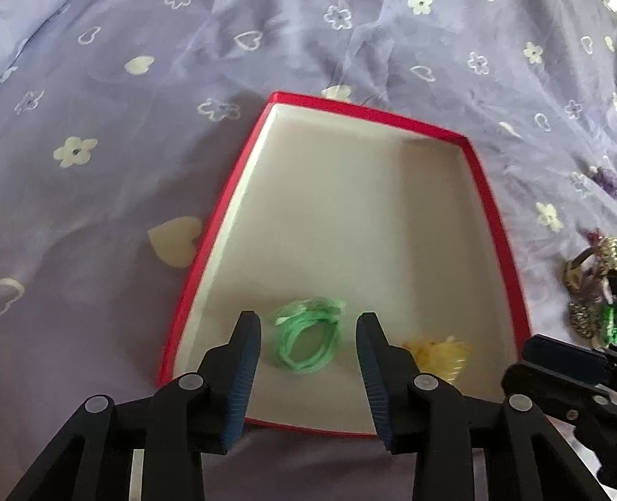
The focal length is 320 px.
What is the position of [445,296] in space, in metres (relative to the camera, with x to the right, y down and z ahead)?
(0.097, 0.033, 0.215)

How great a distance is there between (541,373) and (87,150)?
34.9cm

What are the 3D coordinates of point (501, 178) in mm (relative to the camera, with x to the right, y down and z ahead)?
(218, -79, 313)

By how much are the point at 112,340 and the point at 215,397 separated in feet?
0.386

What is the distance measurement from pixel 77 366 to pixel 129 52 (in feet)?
1.218

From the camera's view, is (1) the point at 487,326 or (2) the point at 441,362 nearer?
(2) the point at 441,362

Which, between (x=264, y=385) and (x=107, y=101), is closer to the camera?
(x=264, y=385)

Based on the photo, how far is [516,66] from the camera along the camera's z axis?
42.3 cm

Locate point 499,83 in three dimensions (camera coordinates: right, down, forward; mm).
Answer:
(324, -279, 427)

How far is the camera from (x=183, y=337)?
0.522 ft

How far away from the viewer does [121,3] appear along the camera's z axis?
1.056 ft

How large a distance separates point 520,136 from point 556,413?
1.336 ft

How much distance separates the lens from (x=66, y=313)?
0.505 feet

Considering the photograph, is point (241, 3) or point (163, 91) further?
point (241, 3)

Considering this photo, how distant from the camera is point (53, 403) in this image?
118 millimetres

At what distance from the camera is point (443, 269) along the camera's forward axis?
22.9cm

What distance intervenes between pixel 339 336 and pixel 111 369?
0.429 feet

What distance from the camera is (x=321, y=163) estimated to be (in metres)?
0.277

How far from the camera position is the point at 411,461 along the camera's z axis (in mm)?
132

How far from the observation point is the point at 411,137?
0.314 metres

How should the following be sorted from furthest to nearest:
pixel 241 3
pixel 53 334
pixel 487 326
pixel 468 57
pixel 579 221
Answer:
pixel 468 57
pixel 241 3
pixel 579 221
pixel 487 326
pixel 53 334

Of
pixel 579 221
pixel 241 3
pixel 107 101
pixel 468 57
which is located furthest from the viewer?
pixel 468 57

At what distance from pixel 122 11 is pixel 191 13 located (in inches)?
4.60
